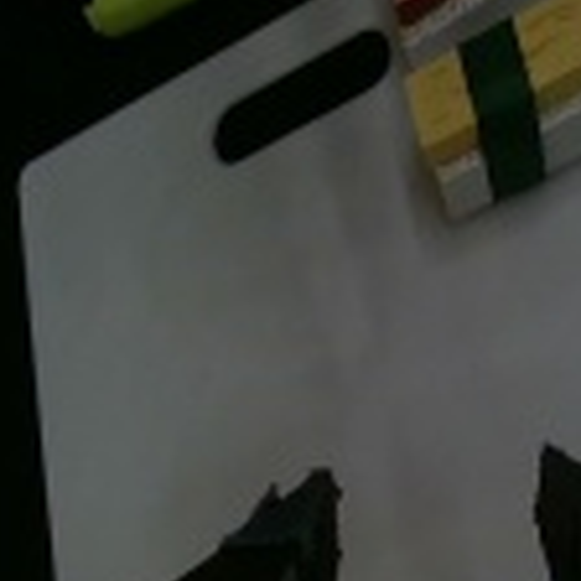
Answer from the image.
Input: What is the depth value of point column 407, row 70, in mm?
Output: approx. 346 millimetres
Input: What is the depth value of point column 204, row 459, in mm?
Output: approx. 329 millimetres
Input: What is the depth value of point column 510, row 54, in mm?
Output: approx. 284 millimetres
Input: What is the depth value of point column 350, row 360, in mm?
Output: approx. 316 millimetres
